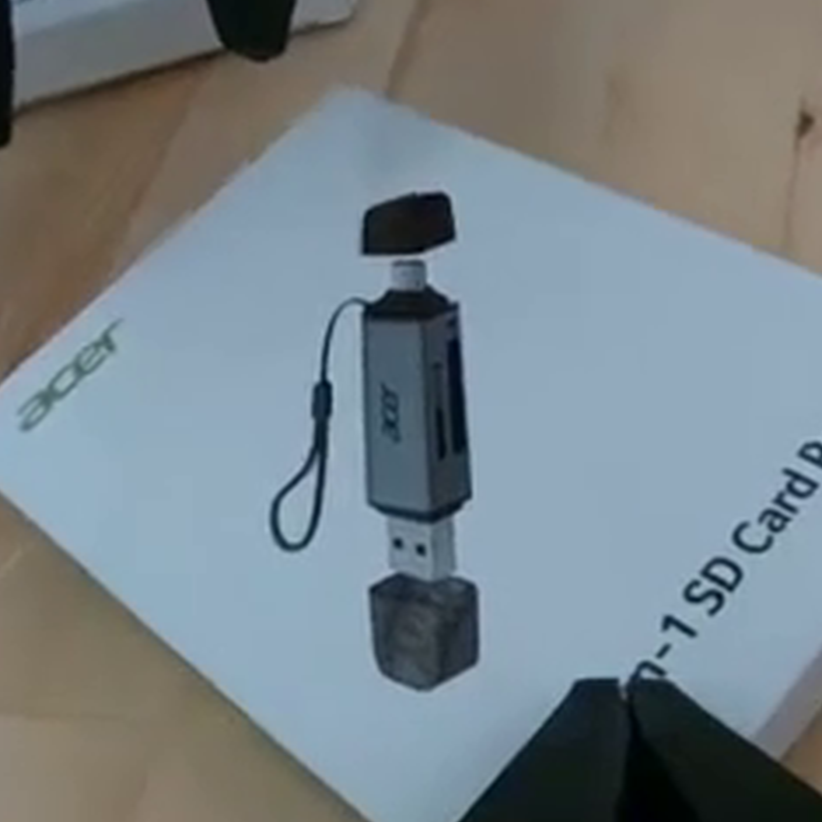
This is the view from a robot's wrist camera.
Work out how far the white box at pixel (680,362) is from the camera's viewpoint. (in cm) 13.3 centimetres
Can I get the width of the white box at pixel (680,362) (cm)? 8.1 centimetres
